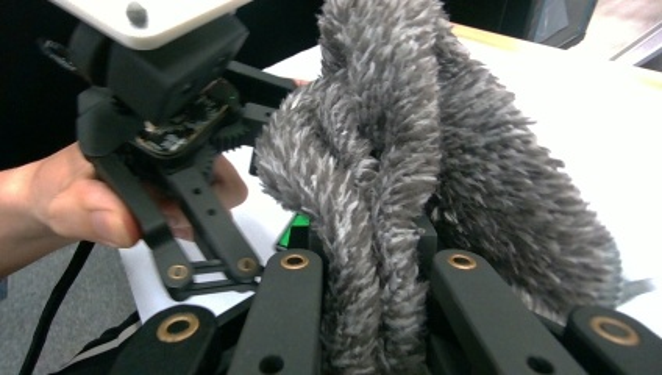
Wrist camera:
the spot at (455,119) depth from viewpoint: 3.6 in
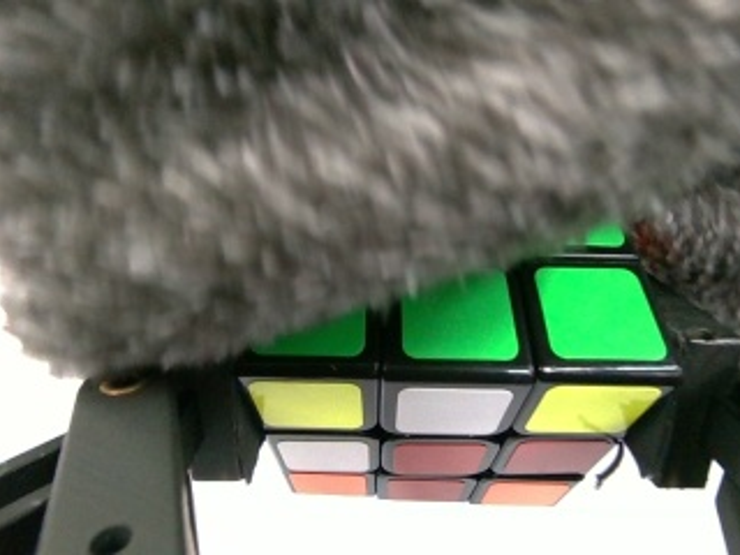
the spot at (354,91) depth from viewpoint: 2.7 in
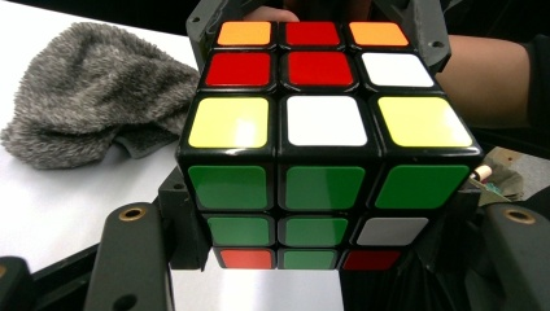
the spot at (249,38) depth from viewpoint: 3.2 in
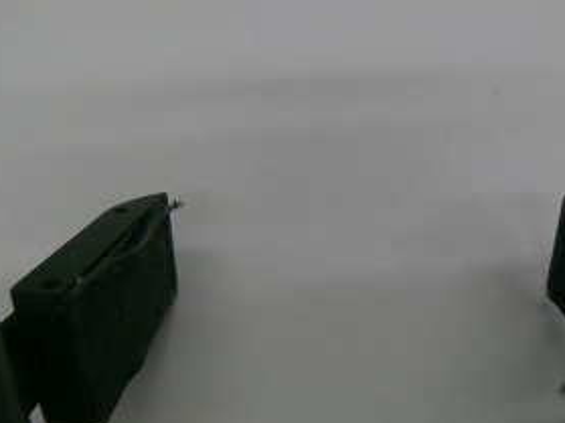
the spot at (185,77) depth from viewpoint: 6.0 in
